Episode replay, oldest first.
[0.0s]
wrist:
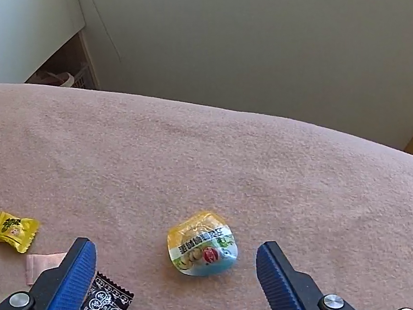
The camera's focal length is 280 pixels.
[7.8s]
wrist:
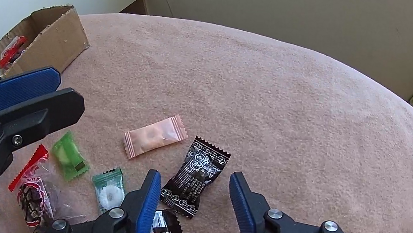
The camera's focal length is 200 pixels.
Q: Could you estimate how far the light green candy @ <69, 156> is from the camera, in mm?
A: 139 millimeters.
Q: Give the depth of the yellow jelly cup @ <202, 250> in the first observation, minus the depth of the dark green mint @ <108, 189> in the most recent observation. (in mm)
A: 32 millimeters.
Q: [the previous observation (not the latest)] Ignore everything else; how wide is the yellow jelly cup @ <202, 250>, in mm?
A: 41 millimeters.
